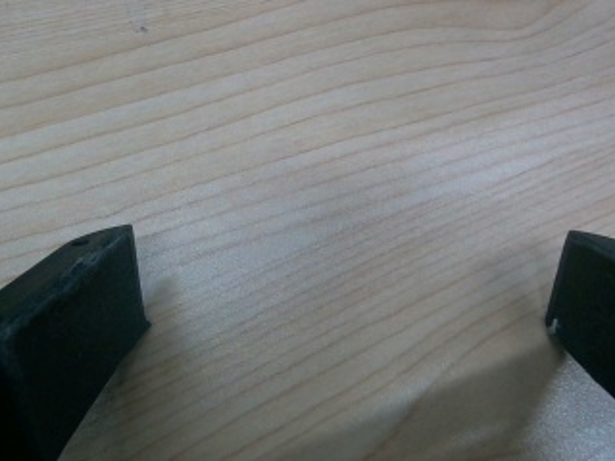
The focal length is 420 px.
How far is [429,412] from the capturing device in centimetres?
9.2

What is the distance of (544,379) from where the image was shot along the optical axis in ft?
0.312

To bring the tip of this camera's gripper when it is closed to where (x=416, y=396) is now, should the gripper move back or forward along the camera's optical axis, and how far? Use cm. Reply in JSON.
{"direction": "back", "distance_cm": 2.0}

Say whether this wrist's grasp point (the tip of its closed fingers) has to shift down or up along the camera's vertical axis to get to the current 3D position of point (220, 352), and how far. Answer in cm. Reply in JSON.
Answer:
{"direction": "down", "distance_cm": 2.2}

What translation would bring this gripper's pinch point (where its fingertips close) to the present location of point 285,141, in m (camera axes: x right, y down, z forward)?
(-0.016, -0.032, 0.007)

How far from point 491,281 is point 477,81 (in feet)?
0.210

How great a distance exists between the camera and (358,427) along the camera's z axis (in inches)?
3.55

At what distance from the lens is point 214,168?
0.116 metres

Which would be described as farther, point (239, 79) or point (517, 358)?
point (239, 79)

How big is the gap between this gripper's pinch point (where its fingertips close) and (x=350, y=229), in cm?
0.8

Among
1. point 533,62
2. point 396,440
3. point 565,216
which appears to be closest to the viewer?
point 396,440

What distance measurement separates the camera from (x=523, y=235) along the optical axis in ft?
0.359

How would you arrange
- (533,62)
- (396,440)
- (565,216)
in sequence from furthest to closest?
(533,62) > (565,216) > (396,440)

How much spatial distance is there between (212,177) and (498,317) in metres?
0.082

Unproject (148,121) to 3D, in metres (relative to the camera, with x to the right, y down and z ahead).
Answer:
(-0.047, -0.032, 0.121)

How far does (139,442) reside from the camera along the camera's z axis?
8.9 cm

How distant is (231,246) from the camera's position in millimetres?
107

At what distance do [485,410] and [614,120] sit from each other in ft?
0.313

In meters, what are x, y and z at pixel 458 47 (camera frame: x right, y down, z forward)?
(0.049, -0.059, 0.134)

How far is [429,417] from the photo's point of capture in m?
0.091

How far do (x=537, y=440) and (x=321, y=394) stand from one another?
0.155ft

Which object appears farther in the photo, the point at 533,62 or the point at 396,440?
the point at 533,62

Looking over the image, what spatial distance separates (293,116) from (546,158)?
74 mm

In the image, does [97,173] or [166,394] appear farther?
[97,173]

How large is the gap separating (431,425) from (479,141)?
7.8 centimetres

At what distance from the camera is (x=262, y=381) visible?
9.4 centimetres

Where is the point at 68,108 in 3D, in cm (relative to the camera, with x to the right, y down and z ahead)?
(-7.1, -3.6, 12.3)
